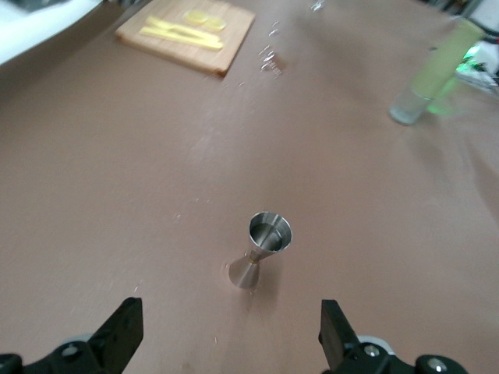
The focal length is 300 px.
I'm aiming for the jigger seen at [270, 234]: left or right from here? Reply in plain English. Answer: I'd say right.
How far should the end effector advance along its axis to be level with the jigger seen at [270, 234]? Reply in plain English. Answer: 16.3 centimeters in the pointing direction.
